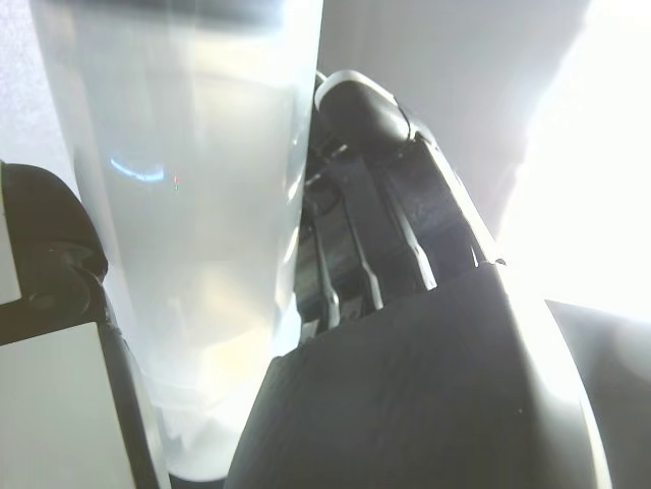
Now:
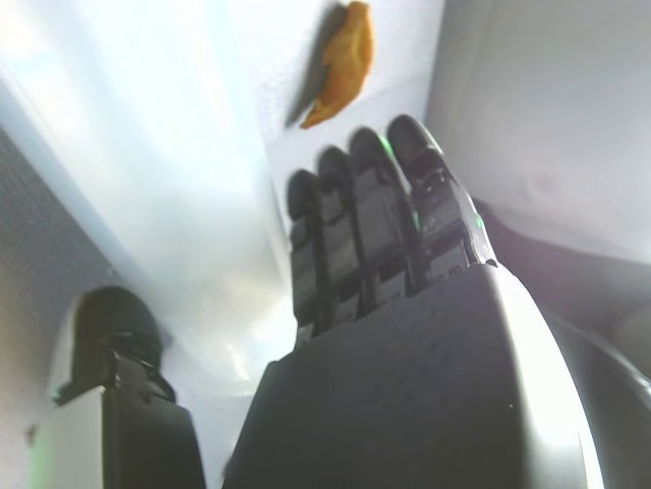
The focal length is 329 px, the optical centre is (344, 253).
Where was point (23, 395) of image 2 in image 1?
out of view
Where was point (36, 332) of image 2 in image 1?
out of view
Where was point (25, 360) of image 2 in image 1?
out of view
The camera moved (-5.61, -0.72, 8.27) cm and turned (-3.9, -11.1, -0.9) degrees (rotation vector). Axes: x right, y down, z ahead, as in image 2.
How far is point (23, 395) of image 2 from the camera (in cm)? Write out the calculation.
In image 1: out of view, so can't triangulate
Estimated depth ≈ 14.4 cm
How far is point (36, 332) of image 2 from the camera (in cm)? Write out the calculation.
In image 1: out of view, so can't triangulate
Estimated depth ≈ 13.9 cm
